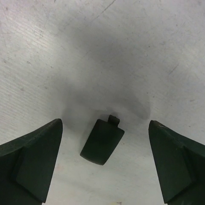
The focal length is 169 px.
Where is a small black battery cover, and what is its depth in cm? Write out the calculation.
Location: (101, 141)
Opposite edges: (90, 133), (116, 146)
Apparent span = sqrt((116 - 90)^2 + (146 - 133)^2) = 29 px
True span ≈ 2.7 cm
Distance from the camera = focal length * true span / apparent span = 169 * 2.7 / 29 = 15.7 cm
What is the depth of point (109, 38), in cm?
12.1
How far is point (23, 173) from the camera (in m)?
0.08
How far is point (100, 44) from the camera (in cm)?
12.3
